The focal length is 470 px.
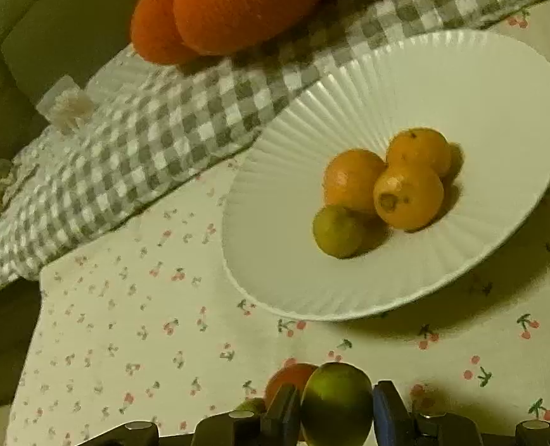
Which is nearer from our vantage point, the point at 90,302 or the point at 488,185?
the point at 488,185

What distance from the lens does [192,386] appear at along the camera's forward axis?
28.1 cm

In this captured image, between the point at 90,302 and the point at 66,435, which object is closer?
the point at 66,435

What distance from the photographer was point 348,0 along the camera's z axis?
373 mm

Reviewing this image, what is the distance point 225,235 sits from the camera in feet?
0.930

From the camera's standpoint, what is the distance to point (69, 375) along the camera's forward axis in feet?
1.287

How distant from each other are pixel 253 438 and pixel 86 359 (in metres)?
0.344

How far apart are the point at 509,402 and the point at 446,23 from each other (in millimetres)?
271

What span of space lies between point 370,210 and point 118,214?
1.061 ft

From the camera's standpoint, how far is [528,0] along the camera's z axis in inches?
10.78

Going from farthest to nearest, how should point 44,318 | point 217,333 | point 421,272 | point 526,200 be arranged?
point 44,318 > point 217,333 > point 421,272 > point 526,200

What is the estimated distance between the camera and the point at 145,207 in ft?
1.549

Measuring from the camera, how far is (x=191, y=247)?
37.5 cm

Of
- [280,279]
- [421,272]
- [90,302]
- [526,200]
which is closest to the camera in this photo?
[526,200]

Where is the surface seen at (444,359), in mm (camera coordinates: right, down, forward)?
(74, 59, 192)

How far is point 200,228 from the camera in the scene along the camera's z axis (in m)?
0.380

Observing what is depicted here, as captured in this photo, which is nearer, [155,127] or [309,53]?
[309,53]

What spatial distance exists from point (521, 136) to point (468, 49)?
0.084m

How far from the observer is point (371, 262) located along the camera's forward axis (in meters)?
0.227

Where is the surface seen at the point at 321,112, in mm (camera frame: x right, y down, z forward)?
(31, -78, 325)

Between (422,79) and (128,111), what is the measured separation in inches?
13.13

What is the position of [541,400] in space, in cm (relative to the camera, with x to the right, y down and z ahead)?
(10.2, 6.7, 15.2)

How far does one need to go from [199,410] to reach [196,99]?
28.2 centimetres
